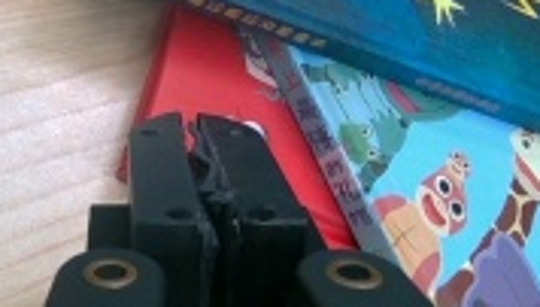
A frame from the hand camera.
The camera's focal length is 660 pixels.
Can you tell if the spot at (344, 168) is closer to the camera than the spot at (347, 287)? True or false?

False

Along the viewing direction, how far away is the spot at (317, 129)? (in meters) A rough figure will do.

0.17

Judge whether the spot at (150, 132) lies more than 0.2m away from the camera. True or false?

False

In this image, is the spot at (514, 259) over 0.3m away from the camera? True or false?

False

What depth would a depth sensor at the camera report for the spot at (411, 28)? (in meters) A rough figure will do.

0.19

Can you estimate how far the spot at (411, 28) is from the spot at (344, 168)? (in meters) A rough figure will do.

0.04

